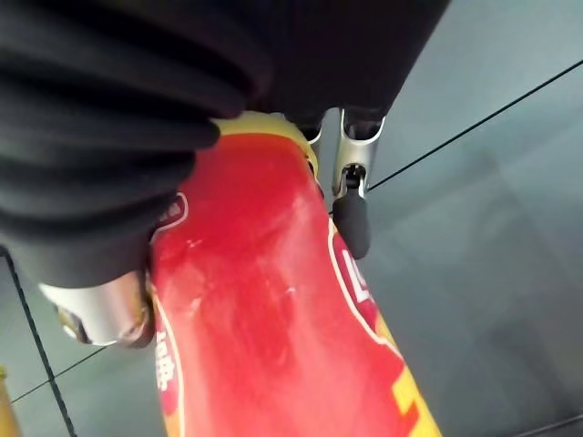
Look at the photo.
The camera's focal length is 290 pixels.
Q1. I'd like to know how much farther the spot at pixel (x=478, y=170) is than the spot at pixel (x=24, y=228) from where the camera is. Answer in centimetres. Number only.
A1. 19.4

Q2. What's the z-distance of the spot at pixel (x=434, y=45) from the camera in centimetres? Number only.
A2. 26.2

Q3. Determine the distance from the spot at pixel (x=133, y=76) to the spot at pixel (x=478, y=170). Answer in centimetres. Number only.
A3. 28.7

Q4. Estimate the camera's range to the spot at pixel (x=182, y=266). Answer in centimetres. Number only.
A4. 8.4

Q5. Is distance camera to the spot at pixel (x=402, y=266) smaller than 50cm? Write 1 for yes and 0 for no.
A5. 1

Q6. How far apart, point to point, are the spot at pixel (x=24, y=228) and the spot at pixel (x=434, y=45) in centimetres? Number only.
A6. 33.1

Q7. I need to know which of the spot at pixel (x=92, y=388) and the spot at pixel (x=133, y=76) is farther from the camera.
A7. spot at pixel (x=92, y=388)

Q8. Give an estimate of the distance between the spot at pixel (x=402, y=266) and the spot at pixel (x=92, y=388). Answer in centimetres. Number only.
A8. 41.9

